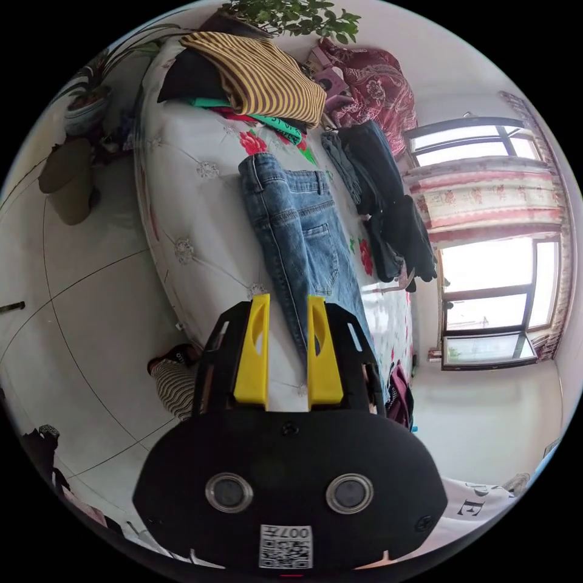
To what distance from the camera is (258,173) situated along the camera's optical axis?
0.195 metres

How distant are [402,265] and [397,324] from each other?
0.644 metres

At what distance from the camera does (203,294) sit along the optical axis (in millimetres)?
222

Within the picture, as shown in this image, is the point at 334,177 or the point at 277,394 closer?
the point at 277,394

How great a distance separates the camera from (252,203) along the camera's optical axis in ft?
0.724

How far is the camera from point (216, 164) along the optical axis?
209 mm

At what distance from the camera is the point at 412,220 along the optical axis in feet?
1.821

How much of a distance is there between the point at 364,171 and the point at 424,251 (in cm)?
42.1

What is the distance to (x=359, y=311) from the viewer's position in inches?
20.35

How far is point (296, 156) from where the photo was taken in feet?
1.242

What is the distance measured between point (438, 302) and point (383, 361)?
1818 millimetres

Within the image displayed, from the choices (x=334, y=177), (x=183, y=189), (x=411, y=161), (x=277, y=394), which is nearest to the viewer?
(x=183, y=189)

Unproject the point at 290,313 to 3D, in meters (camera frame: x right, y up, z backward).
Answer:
(-0.004, -0.027, -0.273)

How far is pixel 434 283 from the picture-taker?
178.9 cm

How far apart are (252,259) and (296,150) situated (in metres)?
0.384

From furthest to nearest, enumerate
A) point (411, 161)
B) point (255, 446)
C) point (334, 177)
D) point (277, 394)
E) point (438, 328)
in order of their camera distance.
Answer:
point (438, 328) > point (411, 161) > point (334, 177) > point (277, 394) > point (255, 446)

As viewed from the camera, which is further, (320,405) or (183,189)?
(183,189)

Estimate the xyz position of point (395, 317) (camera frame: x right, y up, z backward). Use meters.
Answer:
(0.712, -0.148, -1.068)

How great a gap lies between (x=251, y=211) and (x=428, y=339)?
2882 millimetres

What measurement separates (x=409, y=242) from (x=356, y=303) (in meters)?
0.388

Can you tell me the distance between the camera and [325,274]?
15.42 inches

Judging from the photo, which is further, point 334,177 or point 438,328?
point 438,328

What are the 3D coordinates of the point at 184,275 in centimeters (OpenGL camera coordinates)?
(-15.7, 3.0, -21.6)
